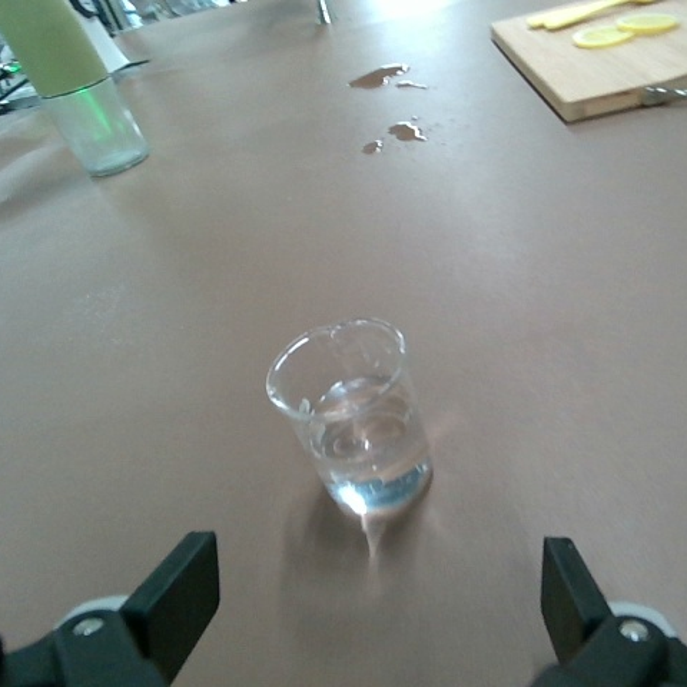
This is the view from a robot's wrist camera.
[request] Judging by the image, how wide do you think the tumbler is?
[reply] Approx. 45 mm.
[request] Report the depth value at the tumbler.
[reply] Approx. 184 mm.
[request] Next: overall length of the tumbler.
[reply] Approx. 74 mm.
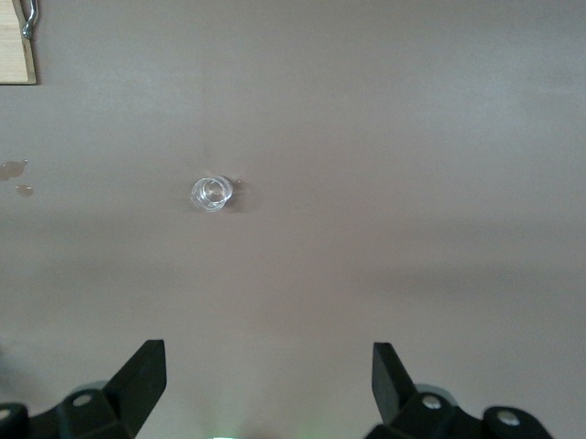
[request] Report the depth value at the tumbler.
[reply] Approx. 554 mm.
